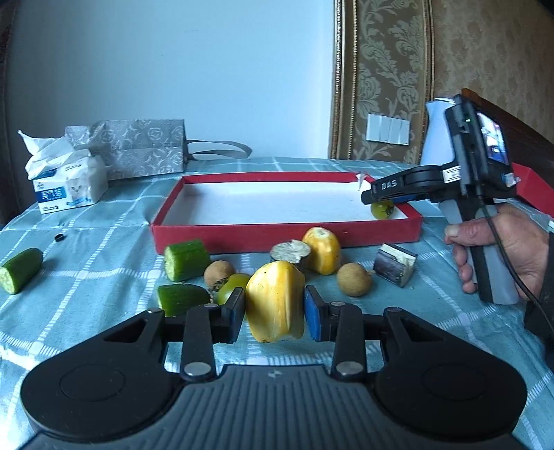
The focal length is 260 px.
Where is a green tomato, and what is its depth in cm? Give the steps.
Location: (237, 280)
Edges: (215, 297), (248, 274)
Span in the image = √((248 − 215)² + (297 − 274)²) = 40 px
True span ≈ 3.0 cm
Depth = focal length × true span / span in the image = 260 × 3.0 / 40 = 19.5 cm
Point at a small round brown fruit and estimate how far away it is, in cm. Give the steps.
Location: (355, 281)
Edges: (342, 291), (365, 269)
Span in the image = √((365 − 342)² + (291 − 269)²) = 32 px
True span ≈ 2.7 cm
Depth = focal length × true span / span in the image = 260 × 2.7 / 32 = 21.9 cm
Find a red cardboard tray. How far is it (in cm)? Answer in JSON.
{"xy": [237, 213], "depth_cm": 35.5}
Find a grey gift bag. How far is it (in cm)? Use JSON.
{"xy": [133, 149], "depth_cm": 47.4}
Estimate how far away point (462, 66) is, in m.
0.731
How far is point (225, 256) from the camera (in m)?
0.262
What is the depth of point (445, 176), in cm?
19.5
